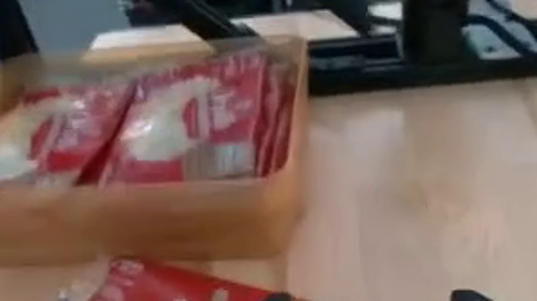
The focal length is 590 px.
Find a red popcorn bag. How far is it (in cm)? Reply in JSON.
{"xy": [188, 137], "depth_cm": 36.5}
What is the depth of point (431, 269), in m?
0.342
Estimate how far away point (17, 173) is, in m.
0.368
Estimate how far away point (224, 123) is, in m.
0.371
